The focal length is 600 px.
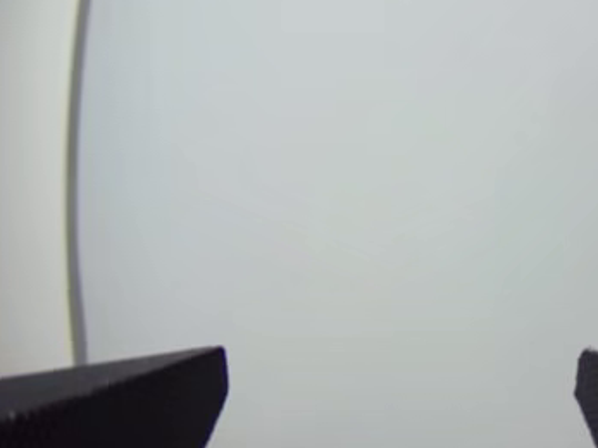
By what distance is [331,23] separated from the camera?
570mm

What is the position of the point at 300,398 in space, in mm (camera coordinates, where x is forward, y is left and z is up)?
(627, 2, -189)

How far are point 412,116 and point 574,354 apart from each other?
27.1 cm

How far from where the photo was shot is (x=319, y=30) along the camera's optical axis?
57.6 centimetres

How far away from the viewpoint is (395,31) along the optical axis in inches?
21.42

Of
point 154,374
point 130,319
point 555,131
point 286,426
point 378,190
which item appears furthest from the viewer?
point 130,319

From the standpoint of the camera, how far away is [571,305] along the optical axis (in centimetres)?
49.8

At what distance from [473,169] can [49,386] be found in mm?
499

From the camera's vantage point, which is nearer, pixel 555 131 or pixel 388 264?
pixel 555 131

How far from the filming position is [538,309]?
0.511 meters

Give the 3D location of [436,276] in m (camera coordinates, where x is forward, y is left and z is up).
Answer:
(0.549, -0.129, -0.050)

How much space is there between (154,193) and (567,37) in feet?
1.556

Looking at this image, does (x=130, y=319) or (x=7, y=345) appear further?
(x=7, y=345)

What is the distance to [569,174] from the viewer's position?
1.603 feet

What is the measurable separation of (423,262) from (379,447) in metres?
0.207

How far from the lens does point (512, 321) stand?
522 mm

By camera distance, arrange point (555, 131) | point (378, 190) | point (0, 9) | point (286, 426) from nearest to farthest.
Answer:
point (555, 131), point (378, 190), point (286, 426), point (0, 9)

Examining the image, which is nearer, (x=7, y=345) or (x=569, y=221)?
(x=569, y=221)

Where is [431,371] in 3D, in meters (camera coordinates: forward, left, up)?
(0.562, -0.127, -0.145)

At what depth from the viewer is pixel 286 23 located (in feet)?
1.939

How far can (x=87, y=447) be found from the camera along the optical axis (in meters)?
0.066

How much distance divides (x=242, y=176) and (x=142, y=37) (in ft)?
0.726

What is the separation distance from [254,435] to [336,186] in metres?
0.305
